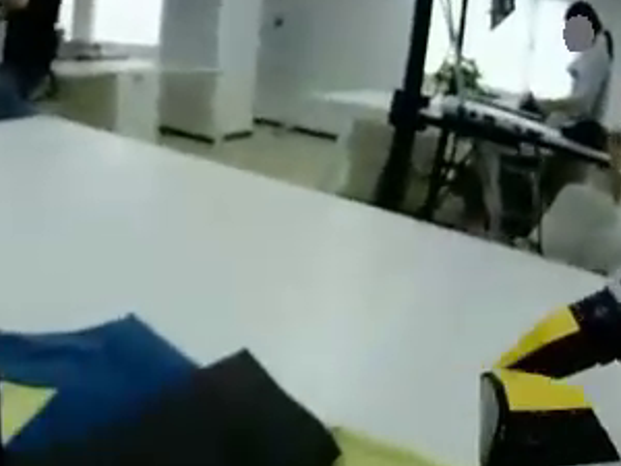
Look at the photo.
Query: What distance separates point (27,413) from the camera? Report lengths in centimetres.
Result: 18.1 cm
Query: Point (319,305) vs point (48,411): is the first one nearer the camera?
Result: no
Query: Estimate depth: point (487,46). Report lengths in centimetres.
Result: 389.0 cm
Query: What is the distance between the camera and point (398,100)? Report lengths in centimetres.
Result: 71.1 cm
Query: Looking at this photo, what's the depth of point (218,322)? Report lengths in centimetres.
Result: 30.6 cm
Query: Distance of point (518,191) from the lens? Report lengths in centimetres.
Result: 192.1 cm
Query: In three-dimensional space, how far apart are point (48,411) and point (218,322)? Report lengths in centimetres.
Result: 14.0 cm
